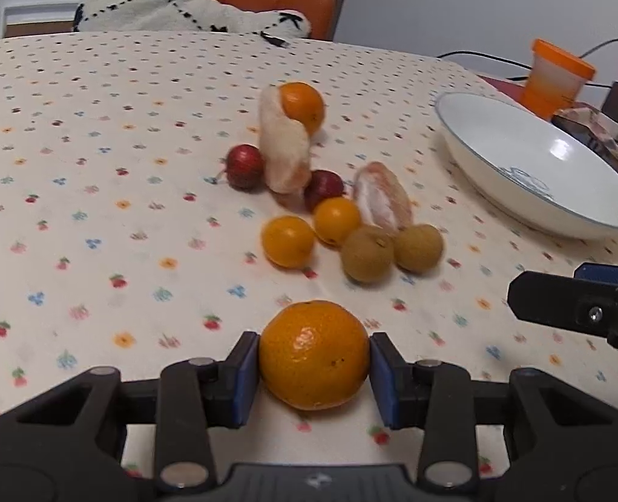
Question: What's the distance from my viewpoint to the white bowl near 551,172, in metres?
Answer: 0.39 m.

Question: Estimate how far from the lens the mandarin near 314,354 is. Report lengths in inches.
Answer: I'd estimate 5 in.

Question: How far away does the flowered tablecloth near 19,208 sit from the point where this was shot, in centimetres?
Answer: Somewhere near 20 cm.

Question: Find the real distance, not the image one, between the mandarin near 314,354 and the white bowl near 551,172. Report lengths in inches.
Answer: 14 in or so.

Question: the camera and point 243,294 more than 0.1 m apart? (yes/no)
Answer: Yes.

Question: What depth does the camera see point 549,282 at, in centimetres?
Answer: That's 15 cm.

